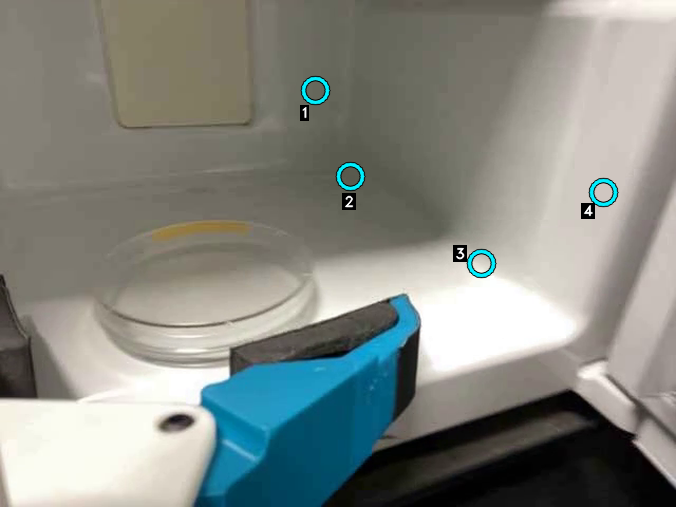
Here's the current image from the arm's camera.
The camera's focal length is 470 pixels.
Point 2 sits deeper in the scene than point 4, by 9.3 inches.
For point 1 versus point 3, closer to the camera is point 3.
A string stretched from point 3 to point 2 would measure 7.2 inches.
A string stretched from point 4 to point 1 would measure 11.2 inches.
